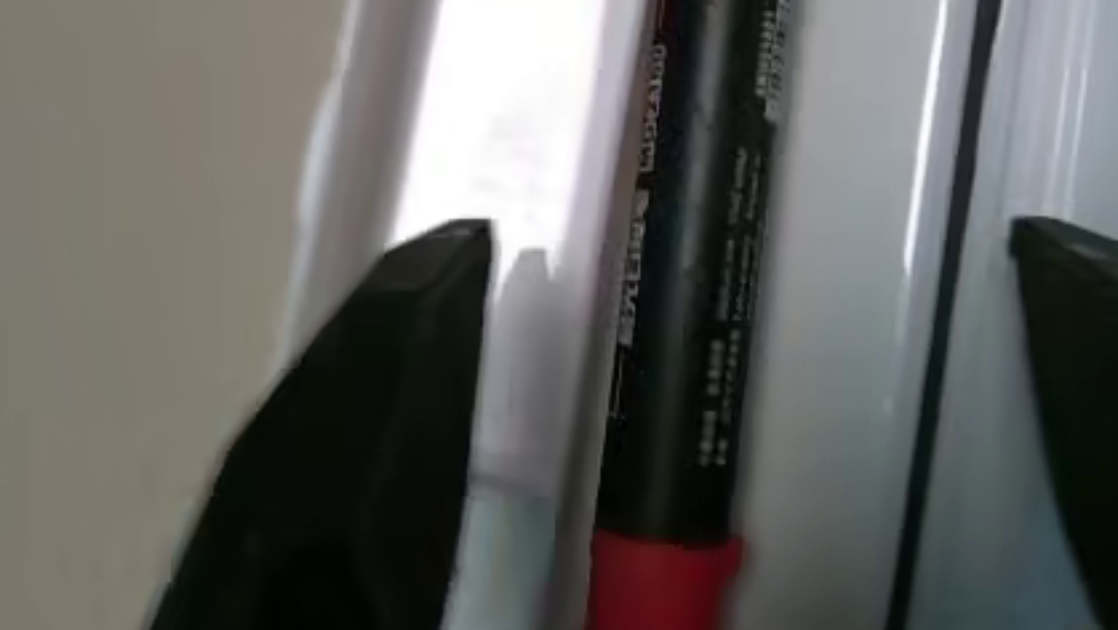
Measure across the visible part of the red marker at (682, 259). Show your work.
True size ≈ 1.8 cm
Edge pixels: (627, 253), (762, 269)
Apparent size = √((762 − 627)² + (269 − 253)²) = 136 px
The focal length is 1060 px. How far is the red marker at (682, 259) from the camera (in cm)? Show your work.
Depth = focal length × true size ÷ apparent size = 1060 × 1.8 ÷ 136 = 14.0 cm
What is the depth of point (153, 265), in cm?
15.2
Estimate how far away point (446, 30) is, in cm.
15.2
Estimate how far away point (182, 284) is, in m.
0.15
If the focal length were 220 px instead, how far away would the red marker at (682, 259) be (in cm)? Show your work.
Depth = focal length × true size ÷ apparent size = 220 × 1.8 ÷ 136 = 2.9 cm
